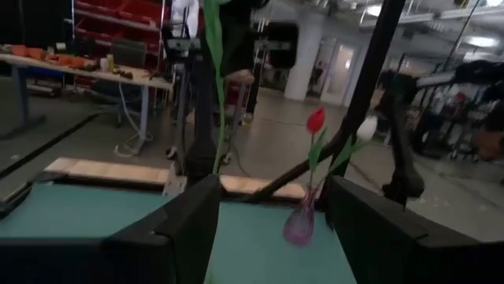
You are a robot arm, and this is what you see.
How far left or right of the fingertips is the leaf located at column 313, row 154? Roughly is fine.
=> Right by 5in
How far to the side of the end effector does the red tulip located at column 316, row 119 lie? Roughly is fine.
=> Right by 4in
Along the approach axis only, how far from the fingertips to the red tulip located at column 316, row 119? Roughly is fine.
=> Roughly 14in
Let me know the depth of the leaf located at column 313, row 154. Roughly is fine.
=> Roughly 21in
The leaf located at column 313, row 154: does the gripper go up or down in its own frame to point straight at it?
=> Down
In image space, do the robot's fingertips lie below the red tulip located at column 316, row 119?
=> Yes
